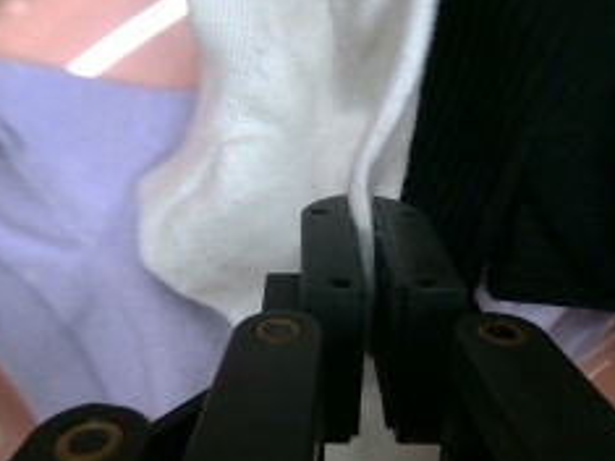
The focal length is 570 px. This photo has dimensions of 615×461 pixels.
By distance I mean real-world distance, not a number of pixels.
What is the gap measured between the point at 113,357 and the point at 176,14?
87mm

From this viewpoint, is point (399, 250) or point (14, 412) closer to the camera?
point (399, 250)

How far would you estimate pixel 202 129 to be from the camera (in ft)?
0.388

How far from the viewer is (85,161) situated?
14.1 centimetres

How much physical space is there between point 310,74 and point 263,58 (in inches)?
0.40

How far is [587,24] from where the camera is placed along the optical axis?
0.122 meters

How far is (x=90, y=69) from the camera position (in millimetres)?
144

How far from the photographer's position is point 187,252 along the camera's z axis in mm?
115

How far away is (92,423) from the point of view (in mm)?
63

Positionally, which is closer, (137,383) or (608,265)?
(608,265)

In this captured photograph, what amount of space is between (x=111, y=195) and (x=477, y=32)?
0.093 metres

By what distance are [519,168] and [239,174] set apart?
60 mm

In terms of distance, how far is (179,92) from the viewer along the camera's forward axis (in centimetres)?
14.1

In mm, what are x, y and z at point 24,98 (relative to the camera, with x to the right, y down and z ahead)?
(-68, -32, 138)

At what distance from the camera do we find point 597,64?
0.122 meters

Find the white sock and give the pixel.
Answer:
(291, 182)

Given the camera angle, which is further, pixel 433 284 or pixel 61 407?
pixel 61 407

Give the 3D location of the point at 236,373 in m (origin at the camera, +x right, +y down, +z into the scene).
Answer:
(-0.008, 0.017, 0.067)
